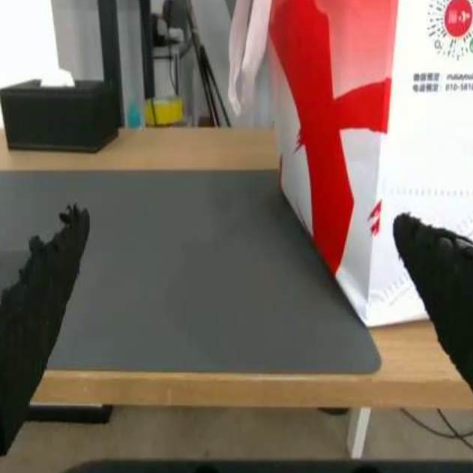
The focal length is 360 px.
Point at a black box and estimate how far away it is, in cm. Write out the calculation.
Pixel: (73, 118)
Edges: (2, 114), (119, 116)
Apparent span = √((119 − 2)² + (116 − 114)²) = 117 px
True span ≈ 23.5 cm
Distance from the camera = focal length × true span / apparent span = 360 × 23.5 / 117 = 72.3 cm
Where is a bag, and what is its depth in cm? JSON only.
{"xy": [420, 64], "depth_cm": 27.1}
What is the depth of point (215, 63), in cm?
301.0
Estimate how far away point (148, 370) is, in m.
0.300
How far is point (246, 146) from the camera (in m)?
0.759
